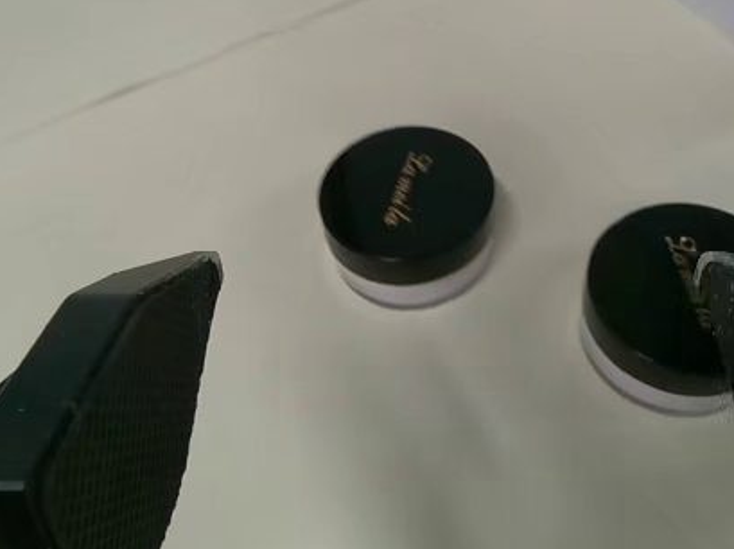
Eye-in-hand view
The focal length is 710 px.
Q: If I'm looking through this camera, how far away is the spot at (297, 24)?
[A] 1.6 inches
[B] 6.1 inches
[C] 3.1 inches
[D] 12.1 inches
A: D
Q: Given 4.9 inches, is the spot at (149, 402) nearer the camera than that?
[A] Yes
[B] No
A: A
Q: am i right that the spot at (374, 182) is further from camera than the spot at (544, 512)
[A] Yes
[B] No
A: A
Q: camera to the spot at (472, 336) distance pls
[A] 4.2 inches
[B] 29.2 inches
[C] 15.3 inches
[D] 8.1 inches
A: D
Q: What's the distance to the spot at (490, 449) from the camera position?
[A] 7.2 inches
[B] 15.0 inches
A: A
